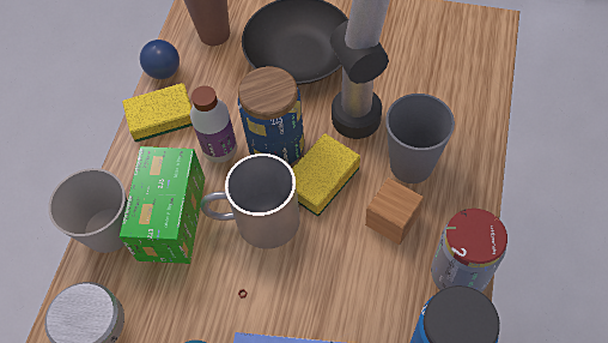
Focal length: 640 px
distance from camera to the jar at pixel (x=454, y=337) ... 602 millimeters
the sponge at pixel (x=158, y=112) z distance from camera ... 890 millimeters
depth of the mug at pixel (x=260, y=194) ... 844 millimeters
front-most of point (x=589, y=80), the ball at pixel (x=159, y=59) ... the ball at pixel (x=159, y=59)
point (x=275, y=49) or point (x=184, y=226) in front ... point (x=184, y=226)
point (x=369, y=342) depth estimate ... 742 millimeters
